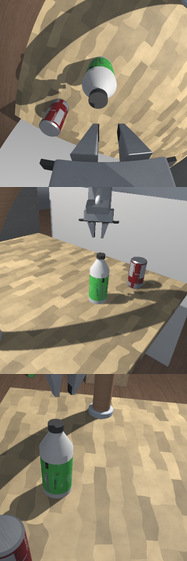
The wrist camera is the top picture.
### I want to know the distance between the gripper fingertips and the bottle at <99, 82>.
3.5in

### I want to know the distance between the gripper fingertips and the can at <54, 118>.
8.8in

